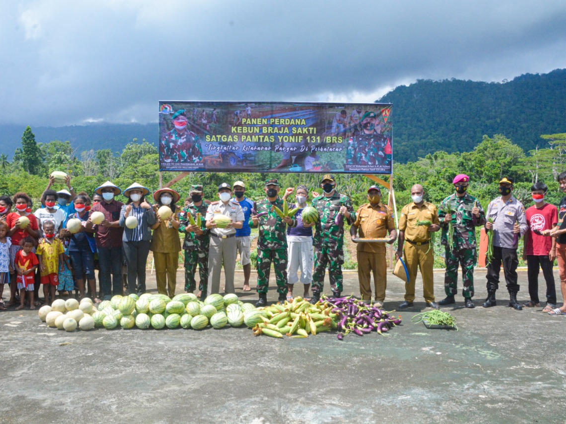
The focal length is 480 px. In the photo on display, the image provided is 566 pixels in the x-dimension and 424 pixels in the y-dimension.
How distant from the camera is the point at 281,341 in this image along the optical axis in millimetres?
6570

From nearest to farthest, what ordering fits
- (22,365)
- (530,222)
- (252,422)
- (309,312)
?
(252,422) < (22,365) < (309,312) < (530,222)

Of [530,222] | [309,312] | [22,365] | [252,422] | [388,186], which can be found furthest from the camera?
[388,186]

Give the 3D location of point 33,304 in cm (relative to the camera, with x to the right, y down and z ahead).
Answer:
(-433, 161, 836)

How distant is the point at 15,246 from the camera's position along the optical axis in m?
8.48

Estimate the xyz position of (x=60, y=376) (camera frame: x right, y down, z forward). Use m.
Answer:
(-2.40, 1.78, 5.20)

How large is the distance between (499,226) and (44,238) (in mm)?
8011

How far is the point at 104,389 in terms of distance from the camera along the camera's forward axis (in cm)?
485

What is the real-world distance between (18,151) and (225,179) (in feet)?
160

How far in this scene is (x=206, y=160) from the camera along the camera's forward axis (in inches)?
455

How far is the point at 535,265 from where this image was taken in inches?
332

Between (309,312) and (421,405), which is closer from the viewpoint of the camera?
(421,405)

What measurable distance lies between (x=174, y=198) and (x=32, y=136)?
67759mm

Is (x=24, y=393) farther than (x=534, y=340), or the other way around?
(x=534, y=340)

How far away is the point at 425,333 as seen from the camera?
6891mm

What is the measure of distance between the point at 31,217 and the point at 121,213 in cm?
164

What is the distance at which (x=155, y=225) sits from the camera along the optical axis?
855 centimetres

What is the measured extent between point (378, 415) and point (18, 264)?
22.3 feet

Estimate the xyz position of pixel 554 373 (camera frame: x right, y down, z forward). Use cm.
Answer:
(296, 176, 531)

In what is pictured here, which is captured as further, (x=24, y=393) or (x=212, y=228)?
(x=212, y=228)

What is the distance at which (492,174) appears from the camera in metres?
46.1

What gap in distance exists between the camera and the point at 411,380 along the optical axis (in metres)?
5.12

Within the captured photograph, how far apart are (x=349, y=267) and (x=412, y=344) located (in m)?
6.73
